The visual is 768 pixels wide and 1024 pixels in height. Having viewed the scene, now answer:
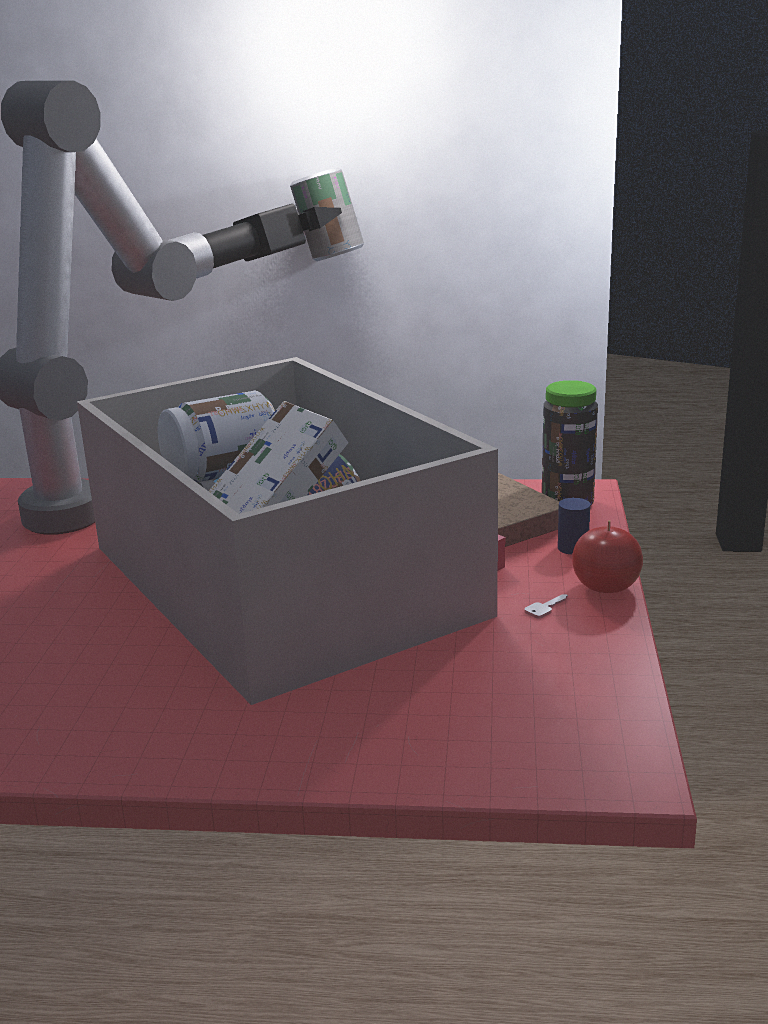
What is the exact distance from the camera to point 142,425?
4.008ft

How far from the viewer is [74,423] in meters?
1.766

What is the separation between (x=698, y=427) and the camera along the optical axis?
3.756m

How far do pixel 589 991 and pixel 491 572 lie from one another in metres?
0.872

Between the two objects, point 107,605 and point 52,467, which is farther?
point 52,467

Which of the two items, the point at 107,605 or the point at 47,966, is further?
the point at 47,966

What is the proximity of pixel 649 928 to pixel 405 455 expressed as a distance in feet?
3.258

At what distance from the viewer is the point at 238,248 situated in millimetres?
1446

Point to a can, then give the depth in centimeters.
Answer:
[338, 228], 152.5 centimeters

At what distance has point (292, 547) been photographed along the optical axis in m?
0.925

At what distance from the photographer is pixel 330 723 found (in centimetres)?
92.6

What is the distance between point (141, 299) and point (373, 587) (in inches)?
33.90

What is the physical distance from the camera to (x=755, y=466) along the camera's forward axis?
2.800 m

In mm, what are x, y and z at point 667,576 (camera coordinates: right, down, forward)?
(697, 159, 2790)

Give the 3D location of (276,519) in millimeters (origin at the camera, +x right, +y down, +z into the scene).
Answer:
(-86, 6, 908)

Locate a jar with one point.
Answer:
(211, 432)

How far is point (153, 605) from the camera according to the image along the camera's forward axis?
3.690 feet

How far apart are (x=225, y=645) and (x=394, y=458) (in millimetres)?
286

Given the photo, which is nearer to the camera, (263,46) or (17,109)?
(17,109)
